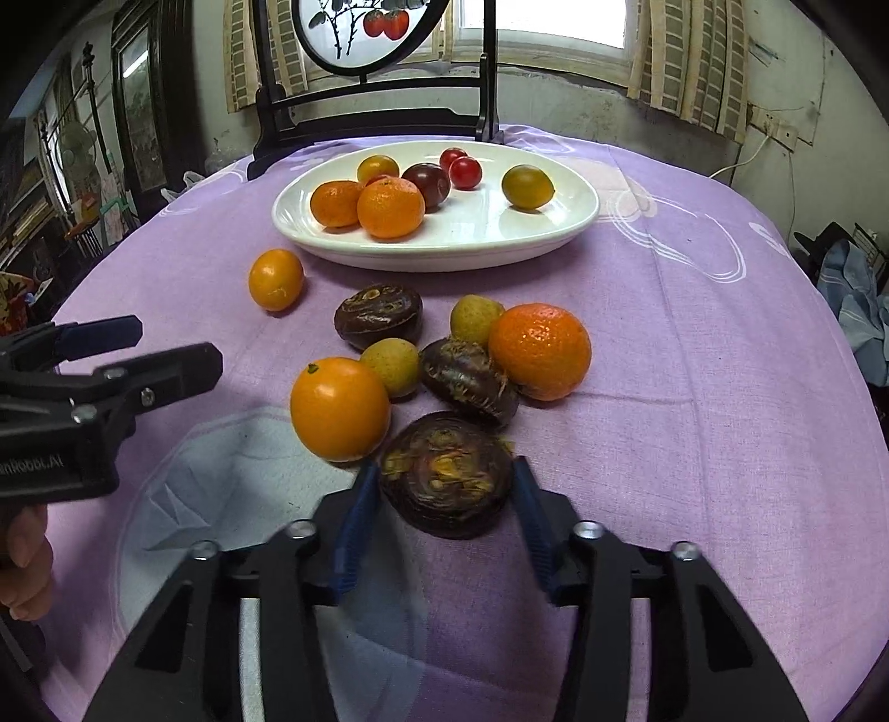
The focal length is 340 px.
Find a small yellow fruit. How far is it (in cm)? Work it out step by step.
Pixel: (393, 359)
Opposite edges: (377, 341), (415, 387)
Apparent span = √((415 - 377)² + (387 - 341)²) = 60 px
Real span ≈ 2.5 cm
Depth = focal length × real span / apparent span = 340 × 2.5 / 60 = 14.2 cm
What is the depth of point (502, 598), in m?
0.097
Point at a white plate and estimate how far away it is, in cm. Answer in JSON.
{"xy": [477, 229], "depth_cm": 22.5}
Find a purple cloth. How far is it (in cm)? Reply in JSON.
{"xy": [720, 422], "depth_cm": 13.1}
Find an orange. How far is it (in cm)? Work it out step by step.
Pixel: (542, 344)
Opposite edges: (509, 309), (577, 386)
Apparent span = √((577 - 509)² + (386 - 309)²) = 103 px
Real span ≈ 4.1 cm
Depth = focal length × real span / apparent span = 340 × 4.1 / 103 = 13.5 cm
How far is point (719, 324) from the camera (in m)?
0.170
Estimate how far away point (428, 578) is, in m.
0.102
